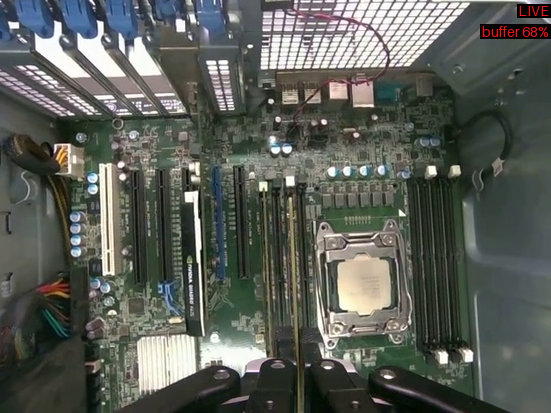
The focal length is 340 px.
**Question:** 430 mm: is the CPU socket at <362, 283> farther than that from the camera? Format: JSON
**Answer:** {"answer": false}

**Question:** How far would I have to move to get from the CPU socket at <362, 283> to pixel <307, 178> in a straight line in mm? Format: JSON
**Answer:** {"answer_mm": 96}

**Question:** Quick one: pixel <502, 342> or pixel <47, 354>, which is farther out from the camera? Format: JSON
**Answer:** {"answer": "pixel <502, 342>"}

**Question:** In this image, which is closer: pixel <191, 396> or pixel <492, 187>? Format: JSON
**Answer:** {"answer": "pixel <191, 396>"}

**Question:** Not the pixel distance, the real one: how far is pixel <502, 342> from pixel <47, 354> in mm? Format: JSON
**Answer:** {"answer_mm": 312}

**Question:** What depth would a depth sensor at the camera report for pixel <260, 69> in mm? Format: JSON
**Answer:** {"answer_mm": 244}

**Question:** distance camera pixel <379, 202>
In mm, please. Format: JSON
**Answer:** {"answer_mm": 279}

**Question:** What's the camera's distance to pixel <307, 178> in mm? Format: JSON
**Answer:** {"answer_mm": 282}

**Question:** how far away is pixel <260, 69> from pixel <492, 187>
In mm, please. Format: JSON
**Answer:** {"answer_mm": 195}

